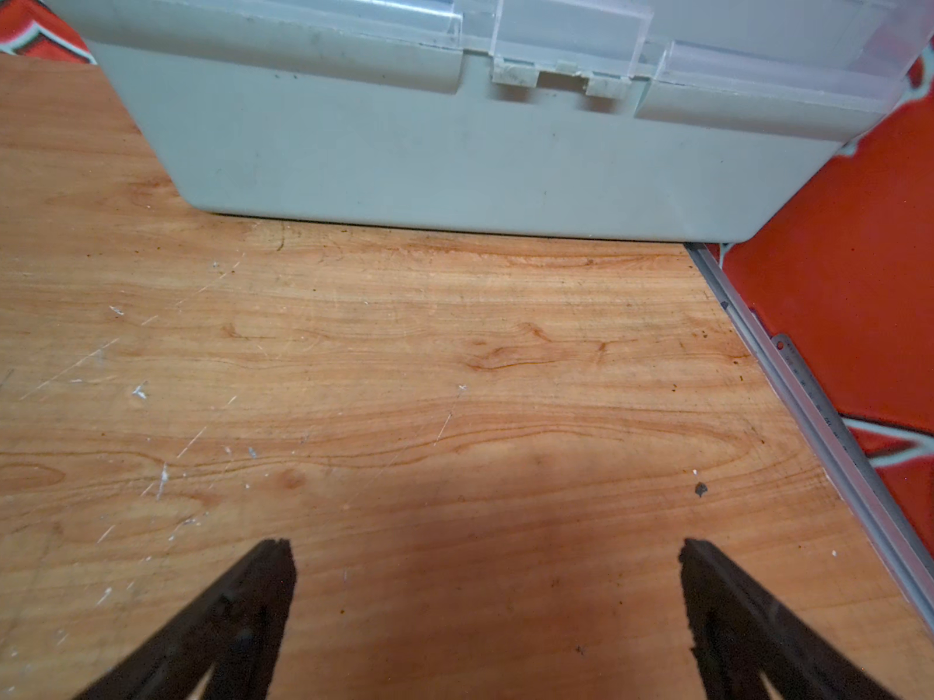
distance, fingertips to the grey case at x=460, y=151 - 0.19 m
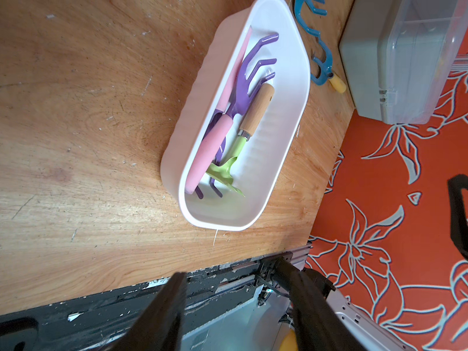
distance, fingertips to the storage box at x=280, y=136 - 0.25 m
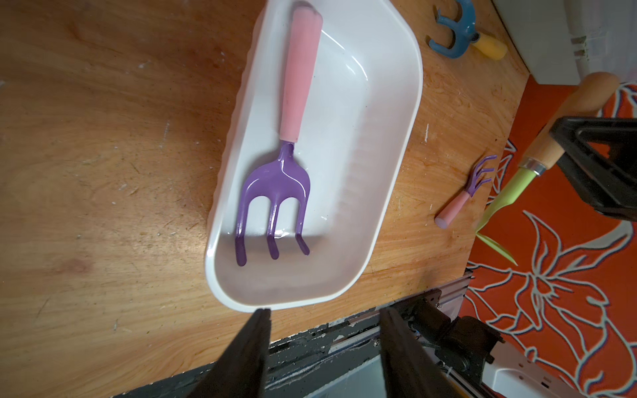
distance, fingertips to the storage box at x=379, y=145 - 0.19 m
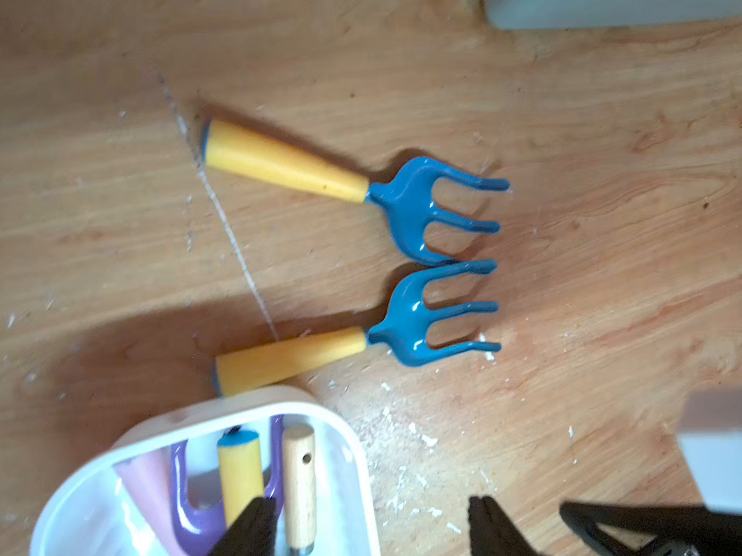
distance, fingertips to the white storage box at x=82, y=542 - 0.19 m
